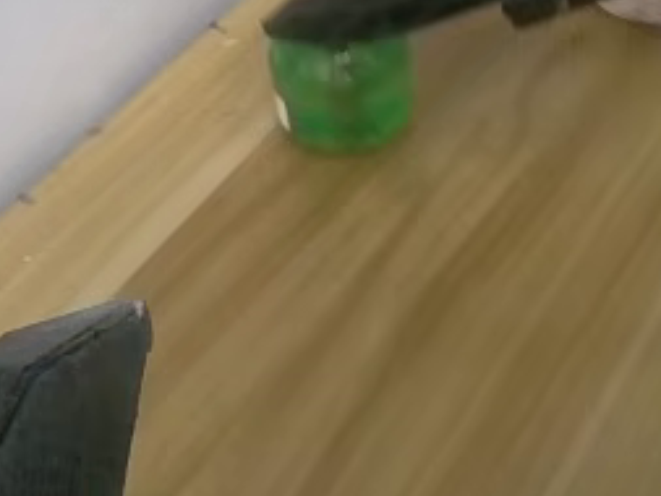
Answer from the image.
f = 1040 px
Width-wise, the green bottle comes in at 0.04 m.
The green bottle appears at a camera distance of 0.31 m.
